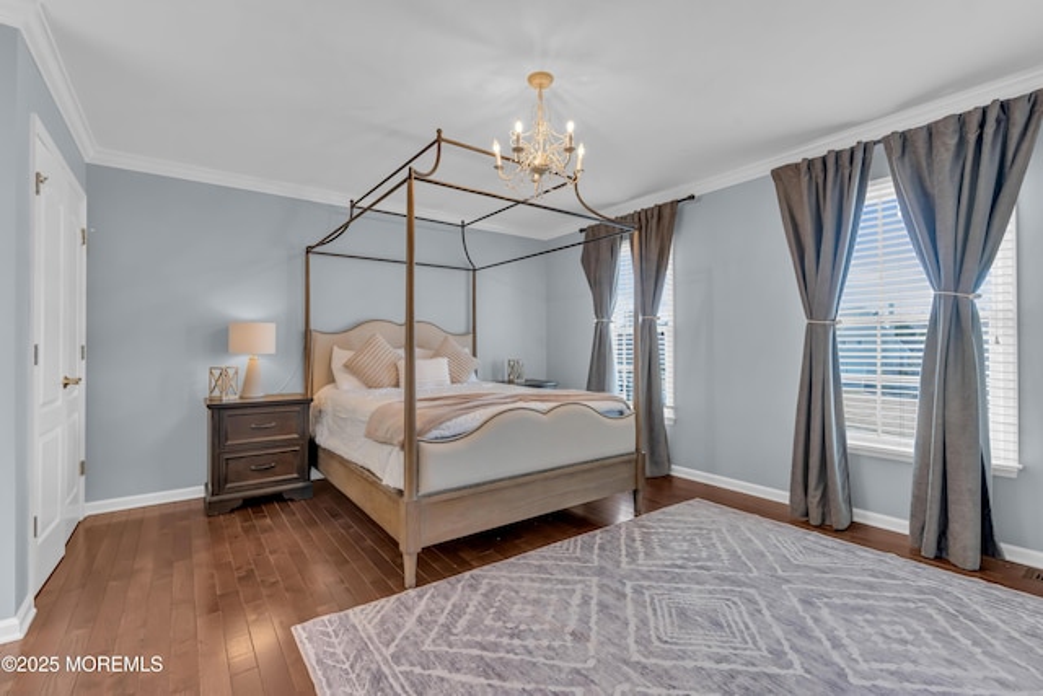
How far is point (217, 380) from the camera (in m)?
3.880
